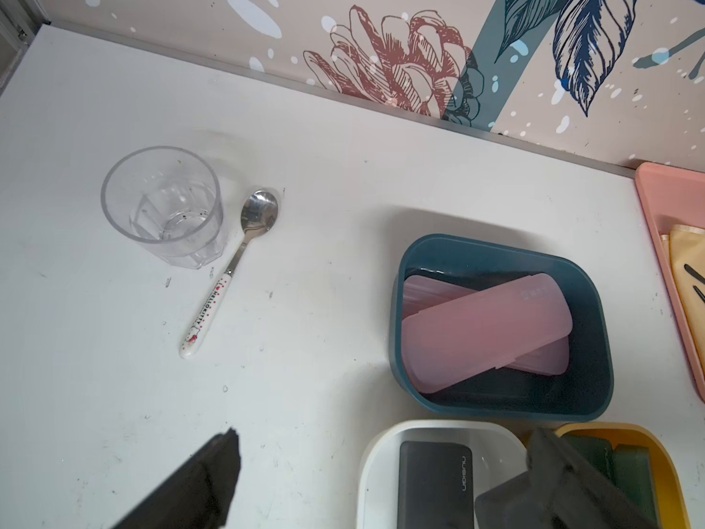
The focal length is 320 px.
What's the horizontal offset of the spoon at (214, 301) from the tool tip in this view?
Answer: left by 16.8 cm
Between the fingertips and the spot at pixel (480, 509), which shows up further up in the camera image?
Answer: the fingertips
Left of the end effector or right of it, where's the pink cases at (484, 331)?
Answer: right
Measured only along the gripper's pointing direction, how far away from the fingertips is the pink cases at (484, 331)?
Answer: approximately 21.9 cm
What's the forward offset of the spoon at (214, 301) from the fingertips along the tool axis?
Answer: approximately 20.5 cm
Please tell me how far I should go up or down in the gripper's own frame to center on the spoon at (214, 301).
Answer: down by 8.7 cm
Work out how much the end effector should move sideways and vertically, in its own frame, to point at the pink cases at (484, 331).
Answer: right by 10.9 cm, then down by 13.2 cm
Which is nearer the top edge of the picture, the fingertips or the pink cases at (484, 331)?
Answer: the pink cases at (484, 331)
